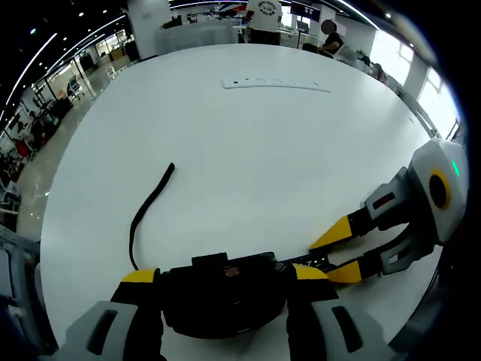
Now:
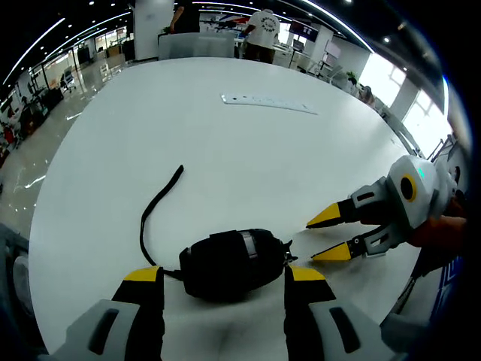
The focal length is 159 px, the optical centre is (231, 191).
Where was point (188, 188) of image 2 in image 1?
[181, 188]
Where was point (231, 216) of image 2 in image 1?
[229, 219]
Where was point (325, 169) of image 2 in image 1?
[343, 154]
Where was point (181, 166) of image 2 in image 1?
[171, 164]
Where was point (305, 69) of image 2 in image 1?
[314, 50]
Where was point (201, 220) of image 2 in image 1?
[195, 225]
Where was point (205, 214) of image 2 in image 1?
[199, 218]
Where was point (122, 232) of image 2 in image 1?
[116, 239]
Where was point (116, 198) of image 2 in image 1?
[110, 205]
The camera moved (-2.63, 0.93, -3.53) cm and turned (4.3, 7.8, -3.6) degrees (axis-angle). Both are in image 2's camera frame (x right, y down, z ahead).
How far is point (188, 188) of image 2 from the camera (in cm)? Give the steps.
Same point in image 1: (181, 188)
Lens distortion: small
With the camera's turn undone = (181, 188) rotated by (-4.3, -7.8, 3.6) degrees = (156, 196)
Disparity in x = 156 - 188 = -32 px
Pixels from centre = 156 - 231 = -75 px
Depth = (focal length * move right - pixels from centre * move ahead) / disparity = (159 * (-2.63) - (-75) * (-3.53)) / (-32) = (-418.17 - 264.75) / (-32) = -682.92 / (-32) = 21.3 cm
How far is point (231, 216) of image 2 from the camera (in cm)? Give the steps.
Same point in image 1: (229, 219)
Lens distortion: small
With the camera's turn undone = (229, 219) rotated by (-4.3, -7.8, 3.6) degrees = (205, 231)
Disparity in x = 205 - 231 = -26 px
Pixels from centre = 205 - 231 = -26 px
Depth = (focal length * move right - pixels from centre * move ahead) / disparity = (159 * (-2.63) - (-26) * (-3.53)) / (-26) = (-418.17 - 91.78) / (-26) = -509.95 / (-26) = 19.6 cm
